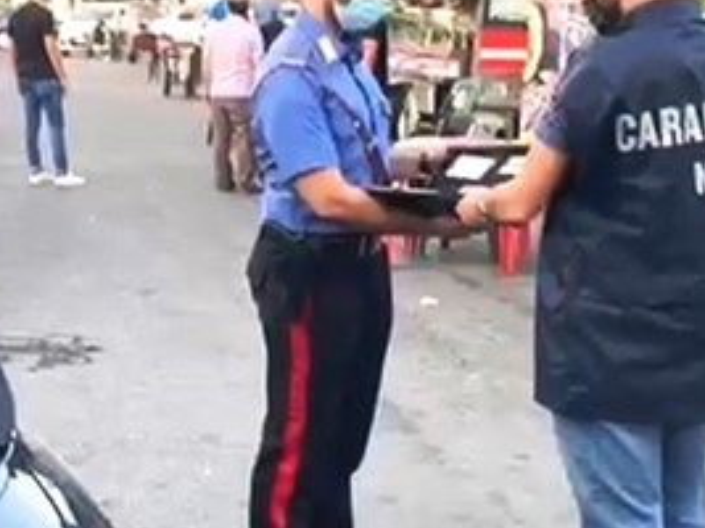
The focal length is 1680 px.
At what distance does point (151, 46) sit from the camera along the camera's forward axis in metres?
33.4

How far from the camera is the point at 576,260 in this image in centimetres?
330

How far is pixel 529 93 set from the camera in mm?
11307

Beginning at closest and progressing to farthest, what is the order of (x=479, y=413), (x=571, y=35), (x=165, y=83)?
(x=479, y=413) → (x=571, y=35) → (x=165, y=83)

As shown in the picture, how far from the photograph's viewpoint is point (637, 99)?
10.4 feet

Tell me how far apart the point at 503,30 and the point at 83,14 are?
115ft

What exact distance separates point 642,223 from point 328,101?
93cm

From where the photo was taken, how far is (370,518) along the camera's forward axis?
16.8ft

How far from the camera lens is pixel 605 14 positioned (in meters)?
3.32

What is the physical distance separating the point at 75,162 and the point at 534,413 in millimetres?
8929

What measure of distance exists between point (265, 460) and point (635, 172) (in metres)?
1.32

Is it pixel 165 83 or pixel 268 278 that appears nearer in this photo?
pixel 268 278

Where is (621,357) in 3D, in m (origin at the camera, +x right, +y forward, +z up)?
(0.50, 3.27, -0.17)

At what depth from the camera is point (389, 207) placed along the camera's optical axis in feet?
12.5

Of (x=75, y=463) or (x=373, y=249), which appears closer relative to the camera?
(x=373, y=249)

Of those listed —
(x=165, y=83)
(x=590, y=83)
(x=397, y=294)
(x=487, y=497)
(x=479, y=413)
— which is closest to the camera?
(x=590, y=83)

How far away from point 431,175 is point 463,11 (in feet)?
36.9

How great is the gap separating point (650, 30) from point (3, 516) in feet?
5.85

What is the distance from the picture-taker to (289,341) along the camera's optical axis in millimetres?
3990

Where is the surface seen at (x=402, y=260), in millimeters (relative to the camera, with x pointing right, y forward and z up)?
(278, 9677, 25)

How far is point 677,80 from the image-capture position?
3190mm

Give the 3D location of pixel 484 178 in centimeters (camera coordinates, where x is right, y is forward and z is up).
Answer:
(30, 396, 20)

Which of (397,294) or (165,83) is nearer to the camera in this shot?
(397,294)
